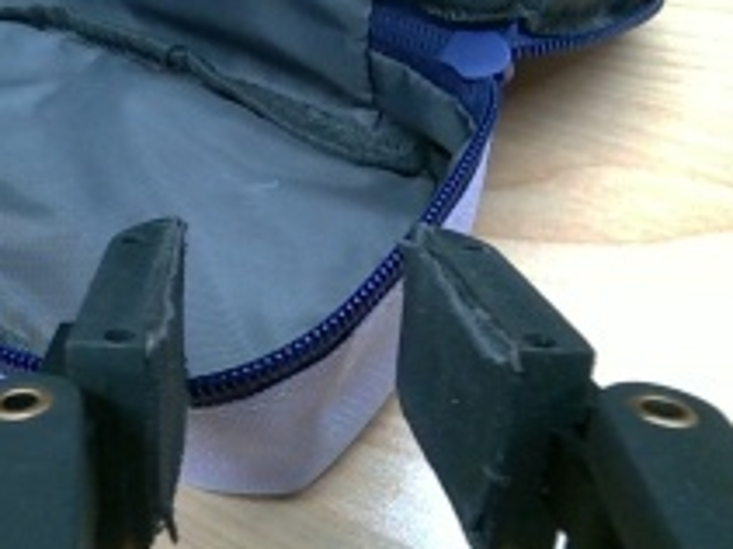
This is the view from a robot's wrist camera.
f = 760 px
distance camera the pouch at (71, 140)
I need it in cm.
approx. 19 centimetres
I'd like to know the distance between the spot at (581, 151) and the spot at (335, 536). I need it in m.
approx. 0.11 metres
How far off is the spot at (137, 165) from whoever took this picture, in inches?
approx. 7 inches
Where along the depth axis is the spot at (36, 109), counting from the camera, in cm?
approx. 20 centimetres
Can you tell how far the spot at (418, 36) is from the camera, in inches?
approx. 7 inches
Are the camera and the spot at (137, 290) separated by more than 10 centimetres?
no
